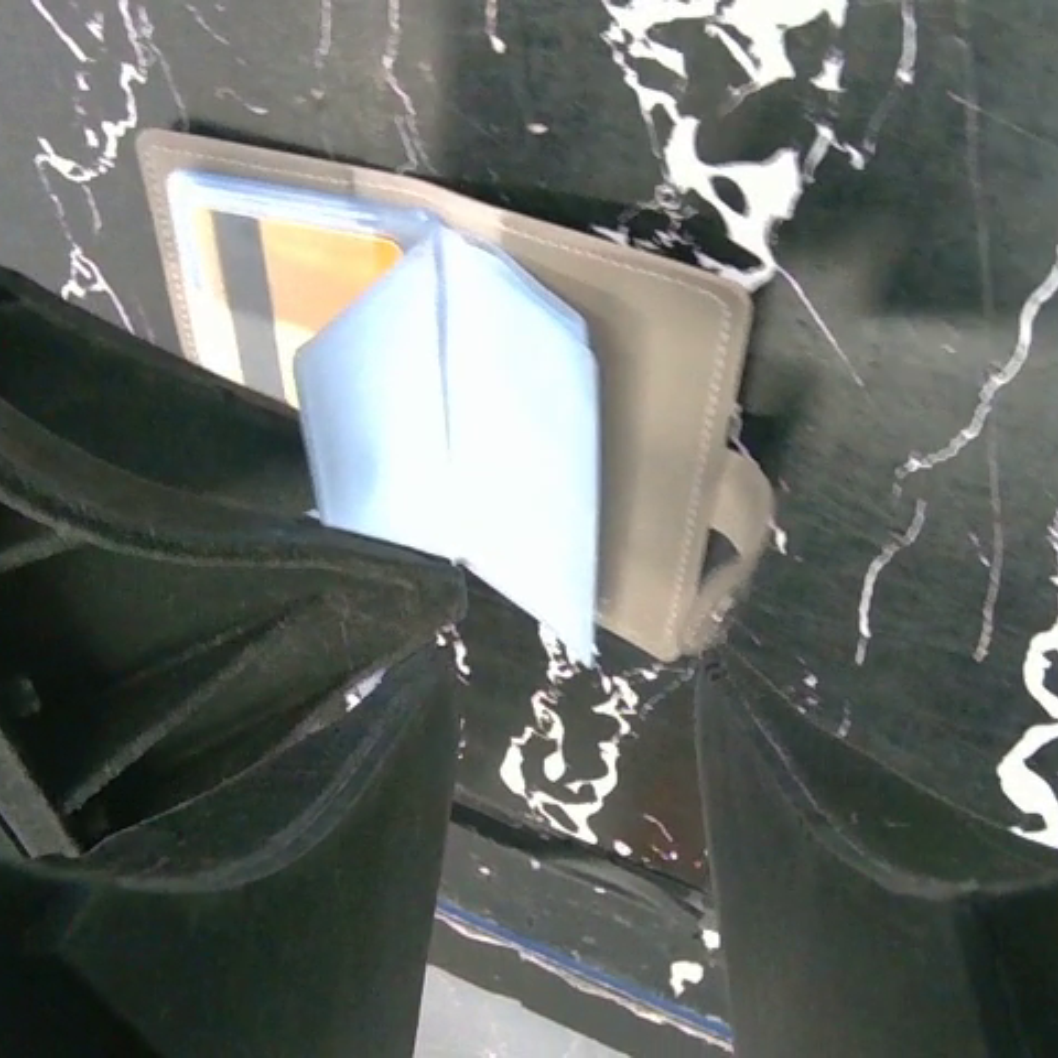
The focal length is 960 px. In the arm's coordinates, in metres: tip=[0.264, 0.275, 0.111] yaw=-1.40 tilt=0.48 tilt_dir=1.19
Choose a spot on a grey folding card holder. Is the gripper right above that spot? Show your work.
Grey folding card holder: at (664, 314)
Going straight down, the gripper lands at: (725, 418)
Error right in the image ≈ -0.014 m
Error up in the image ≈ 0.023 m
Image right, in the arm's axes = (cos(yaw), sin(yaw)) = (cos(-1.40), sin(-1.40)) = (0.170, -0.985)
Image up, in the arm's axes = (-sin(yaw), cos(yaw)) = (0.985, 0.170)
Move = error right × image right + error up × image up = -0.014 × (0.170, -0.985) + 0.023 × (0.985, 0.170) = (0.020, 0.018) m
New position = tip + move = (0.264, 0.275) + (0.020, 0.018) = (0.284, 0.293) m
Distance to move = √(0.020² + 0.018²) = 0.027 m
Lined up (within 0.02 m)? 0.027 ≥ 0.02, so no
